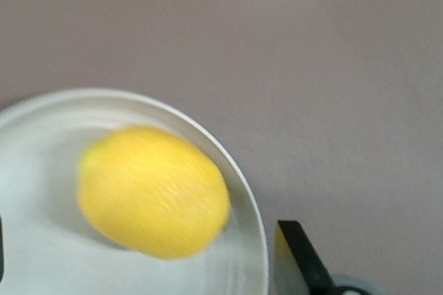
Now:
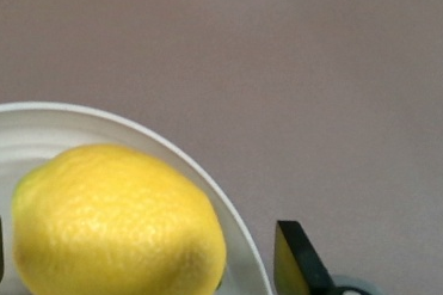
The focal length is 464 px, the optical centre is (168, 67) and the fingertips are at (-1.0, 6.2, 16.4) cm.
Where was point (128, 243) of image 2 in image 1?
[157, 201]
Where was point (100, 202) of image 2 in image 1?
[139, 172]
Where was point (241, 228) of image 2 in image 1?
[246, 189]
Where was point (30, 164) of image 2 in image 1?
[91, 132]
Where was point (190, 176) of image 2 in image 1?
[211, 147]
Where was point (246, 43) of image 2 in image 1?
[271, 33]
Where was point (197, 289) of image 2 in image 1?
[206, 234]
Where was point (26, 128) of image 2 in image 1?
[88, 106]
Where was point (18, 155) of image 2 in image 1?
[82, 125]
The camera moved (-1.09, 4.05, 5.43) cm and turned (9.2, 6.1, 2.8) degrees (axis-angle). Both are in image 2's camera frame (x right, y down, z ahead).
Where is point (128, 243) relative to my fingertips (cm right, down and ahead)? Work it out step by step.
Same point in image 1: (157, 201)
Lens distortion: small
Without the rotation = (157, 201) rotated by (-9.2, -6.1, -2.8) degrees = (114, 290)
Parallax in y = 290 - 243 = 47 px
Pixels from centre = 290 - 67 = 223 px
Depth = (focal length * move down - pixels from centre * move ahead) / parallax = (464 * 4.05 - 223 * 5.43) / 47 = (1879.2 - 1210.89) / 47 = 668.31 / 47 = 14.2 cm
Right of the camera = (x - centre x) * depth / focal length = (128 - 168) * 14.2 / 464 = -1.2 cm
Down from the camera = (y - centre y) * depth / focal length = (243 - 67) * 14.2 / 464 = 5.4 cm
From the fingertips = (right, down, depth) - fingertips = (-1.2, 5.4, 14.2) - (-1.0, 6.2, 16.4) = (-0.2, -0.8, -2.2) cm
Would closing now pinch that exact spot? yes
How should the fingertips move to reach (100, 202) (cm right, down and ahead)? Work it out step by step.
Same point in image 1: (139, 172)
Lens distortion: small
Without the rotation = (139, 172) rotated by (-9.2, -6.1, -2.8) degrees = (93, 259)
Parallax in y = 259 - 202 = 57 px
Pixels from centre = 259 - 67 = 192 px
Depth = (focal length * move down - pixels from centre * move ahead) / parallax = (464 * 4.05 - 192 * 5.43) / 57 = (1879.2 - 1042.56) / 57 = 836.64 / 57 = 14.7 cm
Right of the camera = (x - centre x) * depth / focal length = (100 - 168) * 14.7 / 464 = -2.2 cm
Down from the camera = (y - centre y) * depth / focal length = (202 - 67) * 14.7 / 464 = 4.3 cm
From the fingertips = (right, down, depth) - fingertips = (-2.2, 4.3, 14.7) - (-1.0, 6.2, 16.4) = (-1.2, -1.9, -1.7) cm
Would closing now pinch that exact spot? no
